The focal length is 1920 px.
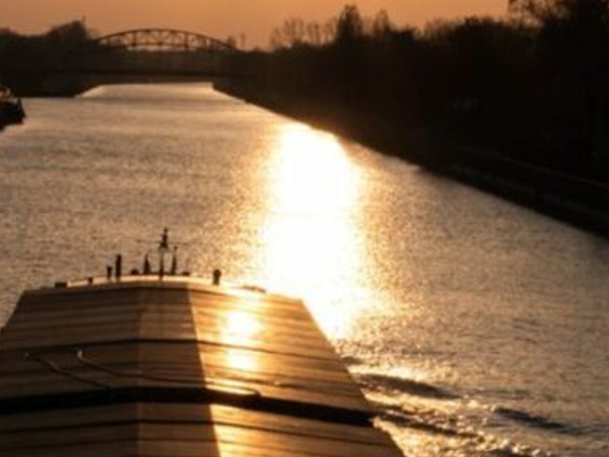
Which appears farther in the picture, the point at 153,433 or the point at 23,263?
the point at 23,263

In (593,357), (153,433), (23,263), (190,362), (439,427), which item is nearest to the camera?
(153,433)

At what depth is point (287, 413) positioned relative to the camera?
29.3 metres

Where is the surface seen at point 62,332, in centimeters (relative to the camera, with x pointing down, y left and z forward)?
(193, 452, 3604)

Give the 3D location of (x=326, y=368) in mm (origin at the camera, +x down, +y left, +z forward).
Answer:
(2487, -396, 34240)

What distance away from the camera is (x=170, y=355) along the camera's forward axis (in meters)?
32.0

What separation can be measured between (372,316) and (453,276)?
32.9 feet

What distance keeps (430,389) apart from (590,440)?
18.9ft

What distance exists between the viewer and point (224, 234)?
7650 centimetres

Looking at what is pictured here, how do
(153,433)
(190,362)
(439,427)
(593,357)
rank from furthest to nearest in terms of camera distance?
1. (593,357)
2. (439,427)
3. (190,362)
4. (153,433)

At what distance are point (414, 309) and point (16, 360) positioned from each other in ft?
79.9

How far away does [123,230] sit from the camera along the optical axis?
251 ft

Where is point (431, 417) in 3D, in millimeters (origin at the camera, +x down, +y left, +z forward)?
(3827, -2574, 38960)

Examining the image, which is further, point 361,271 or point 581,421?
point 361,271

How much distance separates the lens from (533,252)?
7387 centimetres

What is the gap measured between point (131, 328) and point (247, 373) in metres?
4.25

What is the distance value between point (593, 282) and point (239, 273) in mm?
11919

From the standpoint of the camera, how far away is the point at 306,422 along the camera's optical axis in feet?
93.5

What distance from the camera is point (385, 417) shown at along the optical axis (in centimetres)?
3856

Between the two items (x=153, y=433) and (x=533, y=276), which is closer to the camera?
(x=153, y=433)

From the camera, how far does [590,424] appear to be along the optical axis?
38799 millimetres

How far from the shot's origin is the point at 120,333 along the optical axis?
34742 mm

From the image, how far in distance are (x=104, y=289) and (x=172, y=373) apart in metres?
11.2
